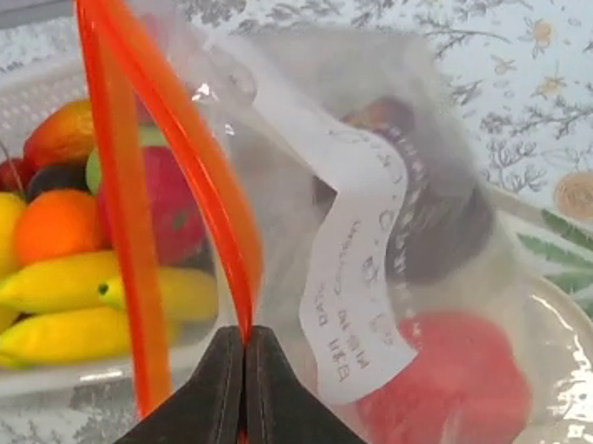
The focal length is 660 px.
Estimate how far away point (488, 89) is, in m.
0.515
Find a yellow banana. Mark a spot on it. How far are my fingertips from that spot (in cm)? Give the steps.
Where the fingertips would meet: pixel (246, 340), depth ≈ 14.9 cm
Yellow banana: pixel (49, 286), depth ≈ 40.4 cm
Forward = object depth − fingertip depth = 40.4 − 14.9 = 25.5 cm
Right of the fingertips ≈ -12.4 cm
Down from the fingertips ≈ 0.0 cm
Straight-line distance = √(forward² + right² + down²) = √(25.5² + (-12.4)² + 0.0²) = 28.4 cm
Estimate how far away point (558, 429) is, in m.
0.428
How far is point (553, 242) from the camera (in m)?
0.468
